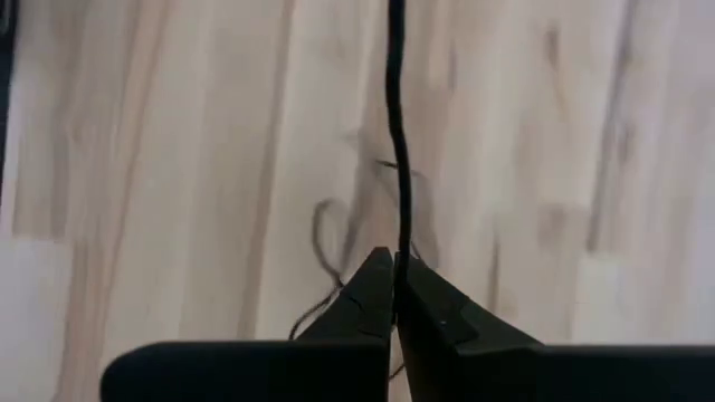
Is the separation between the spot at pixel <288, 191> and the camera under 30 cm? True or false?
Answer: true
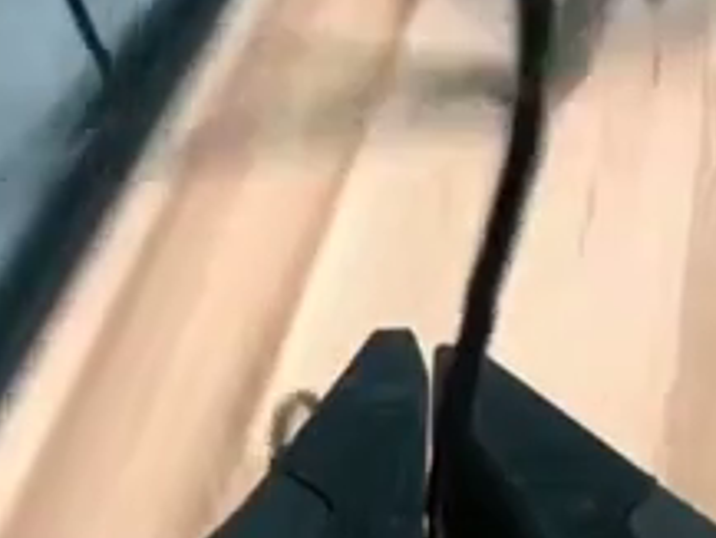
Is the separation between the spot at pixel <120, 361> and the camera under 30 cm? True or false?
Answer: true
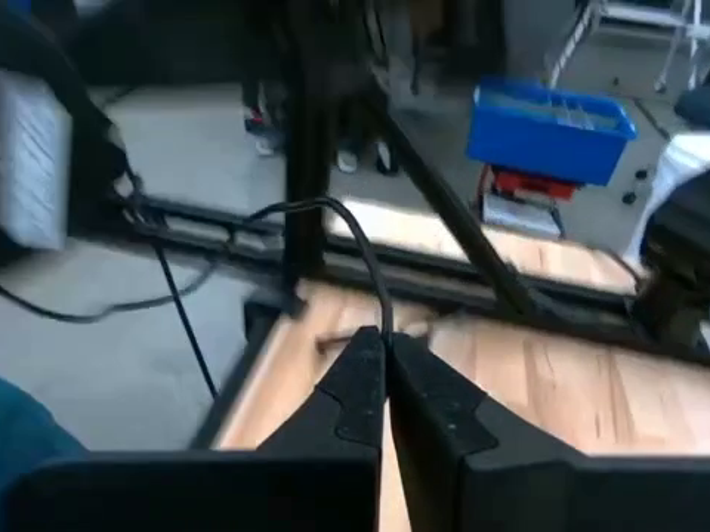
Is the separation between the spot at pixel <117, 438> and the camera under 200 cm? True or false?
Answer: true
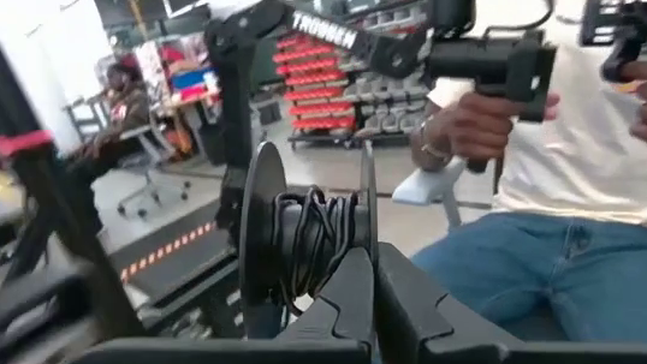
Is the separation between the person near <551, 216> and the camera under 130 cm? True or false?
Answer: true
